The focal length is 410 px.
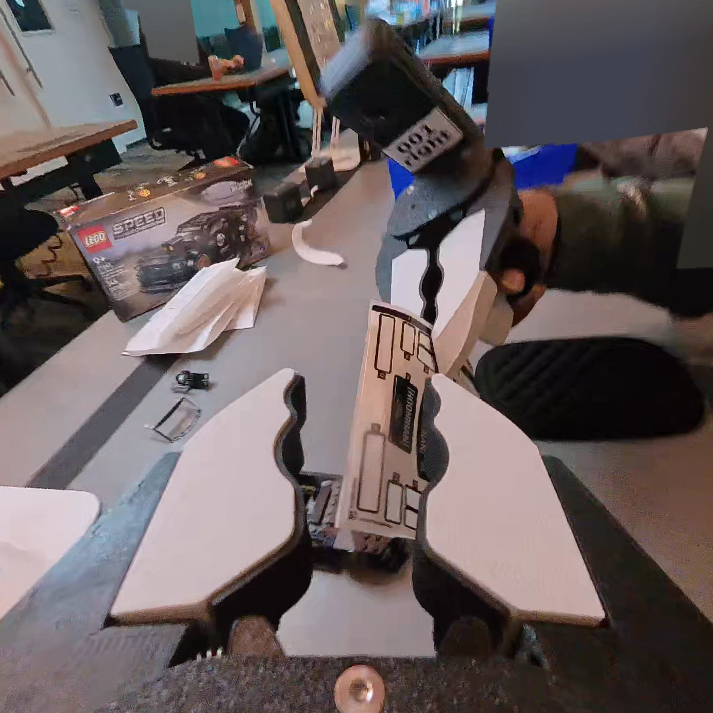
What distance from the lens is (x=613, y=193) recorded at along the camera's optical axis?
304mm

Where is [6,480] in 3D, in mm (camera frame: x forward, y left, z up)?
(404, 342, -126)

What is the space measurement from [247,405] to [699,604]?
304 mm

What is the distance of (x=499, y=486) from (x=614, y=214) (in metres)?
0.292

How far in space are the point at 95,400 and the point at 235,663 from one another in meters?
0.525

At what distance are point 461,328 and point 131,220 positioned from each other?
529mm

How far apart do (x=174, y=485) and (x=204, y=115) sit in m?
3.825

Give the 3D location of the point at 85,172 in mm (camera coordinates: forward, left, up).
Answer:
(1925, 1152, 757)

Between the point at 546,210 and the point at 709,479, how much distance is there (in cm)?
23.6

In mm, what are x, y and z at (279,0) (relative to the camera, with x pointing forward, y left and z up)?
(994, 160, 739)

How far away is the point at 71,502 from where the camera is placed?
366 mm

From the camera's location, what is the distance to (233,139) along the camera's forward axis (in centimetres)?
371.9

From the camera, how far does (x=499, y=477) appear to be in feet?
0.272

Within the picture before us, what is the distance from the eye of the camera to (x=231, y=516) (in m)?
0.074

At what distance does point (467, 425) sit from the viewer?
0.325 ft

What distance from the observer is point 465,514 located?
7.4 cm

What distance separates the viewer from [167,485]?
8.1 cm

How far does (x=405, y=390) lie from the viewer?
7.20 inches
